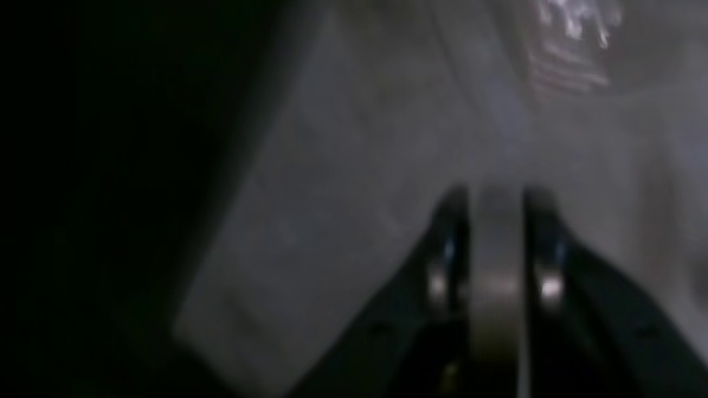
How far is the grey cloth at (603, 121) from me, looking through this camera in m? Number only.
0.204

Could you estimate how far the label at (566, 8) is from the camera in m? Number only.
0.217

Depth reading at pixel (647, 155) in m? Number only.
0.196

Looking at this photo, what's the depth of pixel (283, 254) in m? Number only.
0.265

the depth at pixel (508, 108) in m? Number only.
0.220

